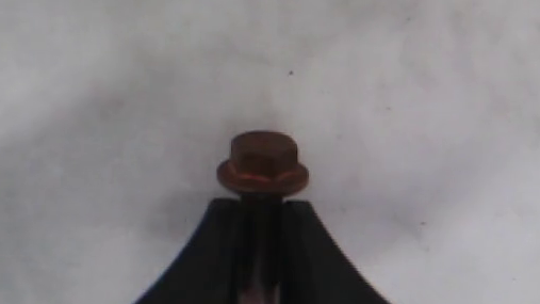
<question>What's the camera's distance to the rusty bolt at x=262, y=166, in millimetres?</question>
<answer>about 107 millimetres</answer>
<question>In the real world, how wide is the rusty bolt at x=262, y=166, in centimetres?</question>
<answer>about 1.6 centimetres</answer>
